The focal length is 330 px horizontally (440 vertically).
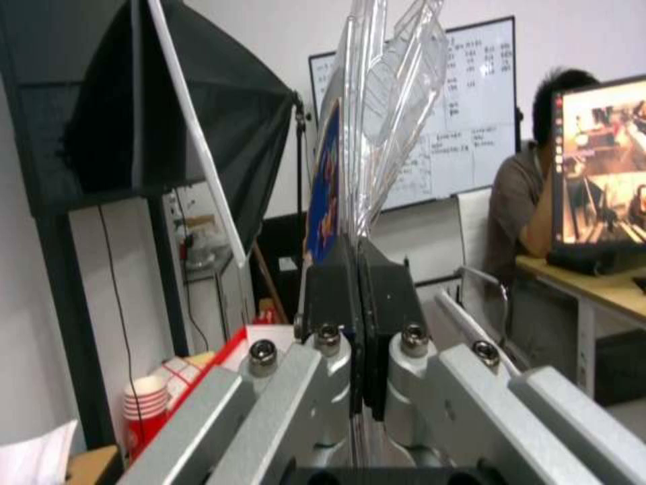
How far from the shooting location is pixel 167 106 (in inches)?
36.44

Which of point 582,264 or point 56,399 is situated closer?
point 56,399

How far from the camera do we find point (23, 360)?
0.657 meters

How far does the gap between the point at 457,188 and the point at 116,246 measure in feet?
7.119

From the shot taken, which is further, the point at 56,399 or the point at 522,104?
the point at 522,104

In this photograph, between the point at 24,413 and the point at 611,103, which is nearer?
the point at 24,413

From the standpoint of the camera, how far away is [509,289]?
1415mm

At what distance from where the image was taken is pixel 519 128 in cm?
233.4

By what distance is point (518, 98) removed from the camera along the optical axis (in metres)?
2.412

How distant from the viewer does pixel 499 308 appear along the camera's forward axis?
1.473 meters

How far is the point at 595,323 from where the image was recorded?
3.158 ft

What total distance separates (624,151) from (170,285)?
4.717 feet

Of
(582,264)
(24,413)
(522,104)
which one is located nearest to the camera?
(24,413)

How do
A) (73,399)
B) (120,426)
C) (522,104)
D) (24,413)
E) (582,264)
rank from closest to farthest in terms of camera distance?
(24,413)
(73,399)
(120,426)
(582,264)
(522,104)

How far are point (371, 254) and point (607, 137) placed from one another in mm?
1081

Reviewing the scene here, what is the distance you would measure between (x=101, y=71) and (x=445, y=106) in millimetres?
2120

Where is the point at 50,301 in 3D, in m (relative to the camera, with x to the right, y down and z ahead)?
(-0.608, 0.095, 0.731)

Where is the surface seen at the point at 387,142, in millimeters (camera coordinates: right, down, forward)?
(30, -36, 152)

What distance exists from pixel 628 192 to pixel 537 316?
0.489 metres

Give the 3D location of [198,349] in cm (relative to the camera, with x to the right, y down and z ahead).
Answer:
(-57.5, 36.6, 152.1)

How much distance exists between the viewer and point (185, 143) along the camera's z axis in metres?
1.016

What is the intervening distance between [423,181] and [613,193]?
1.508 meters

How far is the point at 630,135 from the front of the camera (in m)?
0.859
